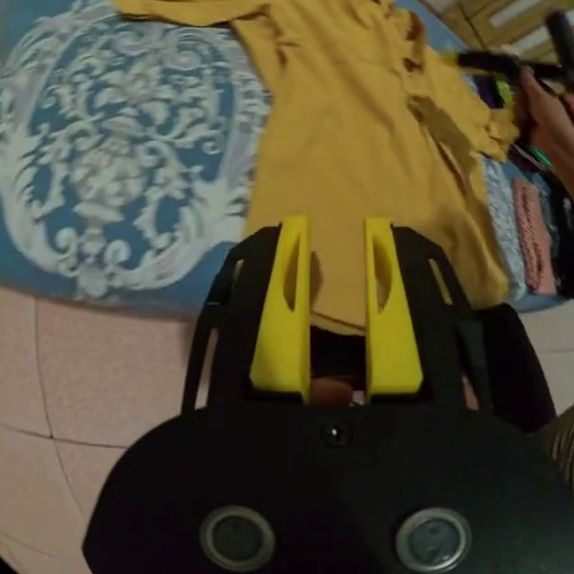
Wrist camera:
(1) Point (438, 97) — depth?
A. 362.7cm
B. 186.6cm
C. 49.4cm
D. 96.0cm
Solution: C. 49.4cm
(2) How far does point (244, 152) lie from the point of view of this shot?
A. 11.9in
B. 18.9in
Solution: A. 11.9in
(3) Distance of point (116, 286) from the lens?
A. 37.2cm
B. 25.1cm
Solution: B. 25.1cm
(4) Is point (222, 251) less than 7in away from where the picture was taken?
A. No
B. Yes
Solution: A. No
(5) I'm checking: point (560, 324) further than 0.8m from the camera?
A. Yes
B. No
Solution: A. Yes
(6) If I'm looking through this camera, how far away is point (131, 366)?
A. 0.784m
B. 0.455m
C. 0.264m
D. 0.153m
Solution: A. 0.784m
